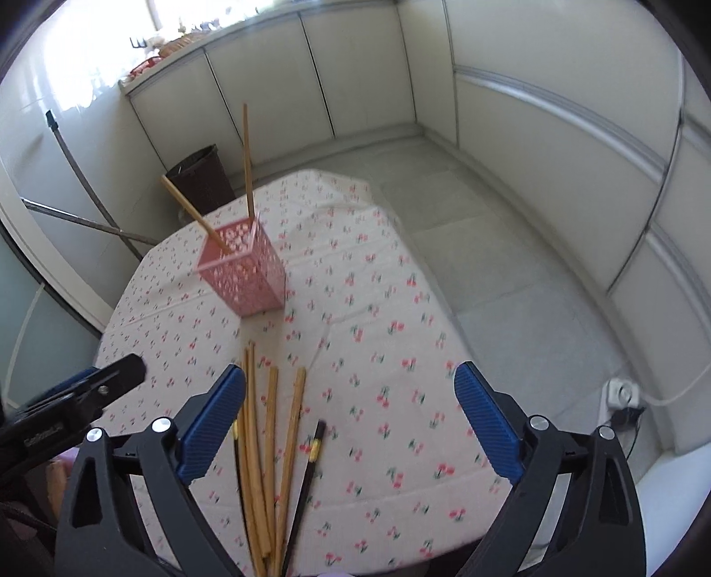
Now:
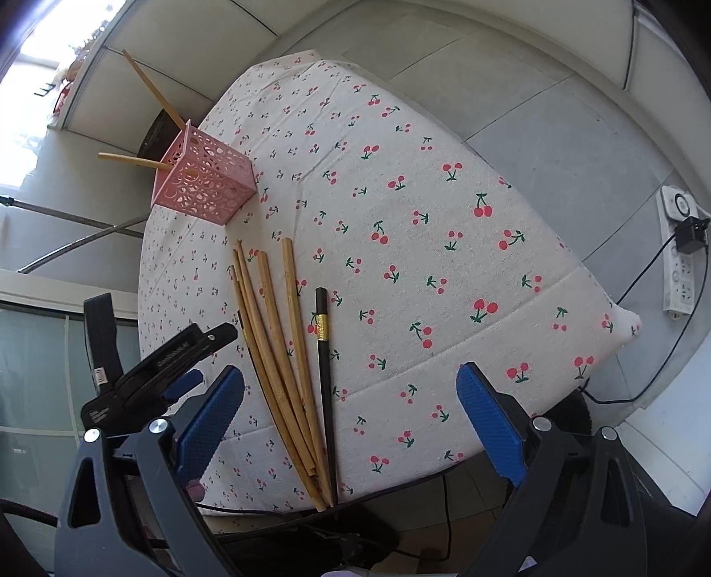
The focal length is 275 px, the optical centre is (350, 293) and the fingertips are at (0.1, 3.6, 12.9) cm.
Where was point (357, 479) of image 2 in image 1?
[308, 568]
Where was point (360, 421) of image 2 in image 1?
[326, 527]
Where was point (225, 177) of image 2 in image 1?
[267, 284]
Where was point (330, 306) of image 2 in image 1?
[326, 437]
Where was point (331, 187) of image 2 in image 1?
[354, 343]
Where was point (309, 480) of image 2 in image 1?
[261, 560]
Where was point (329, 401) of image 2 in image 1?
[302, 507]
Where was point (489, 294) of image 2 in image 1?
[450, 462]
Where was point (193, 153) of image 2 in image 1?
[254, 253]
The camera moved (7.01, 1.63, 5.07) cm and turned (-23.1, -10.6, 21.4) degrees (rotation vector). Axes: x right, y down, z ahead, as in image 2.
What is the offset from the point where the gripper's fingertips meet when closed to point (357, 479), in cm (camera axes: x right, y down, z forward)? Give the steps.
Same point in image 1: (308, 568)
Lens distortion: too large to triangulate
Estimated depth ≈ 17.6 cm
Right of the camera ≈ 0.5 cm
Down from the camera ≈ 14.4 cm
From the fingertips = (right, down, depth) − fingertips = (0.5, 14.4, 17.6) − (0.1, 3.6, 12.9) = (0.4, 10.8, 4.7) cm
Is that point where the fingertips would close? no
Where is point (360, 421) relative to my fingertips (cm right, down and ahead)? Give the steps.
Same point in image 1: (326, 527)
Lens distortion: too large to triangulate
Estimated depth ≈ 18.2 cm
Right of the camera ≈ 0.7 cm
Down from the camera ≈ 9.3 cm
From the fingertips = (right, down, depth) − fingertips = (0.7, 9.3, 18.2) − (0.1, 3.6, 12.9) = (0.6, 5.7, 5.3) cm
Is that point where the fingertips would close? no
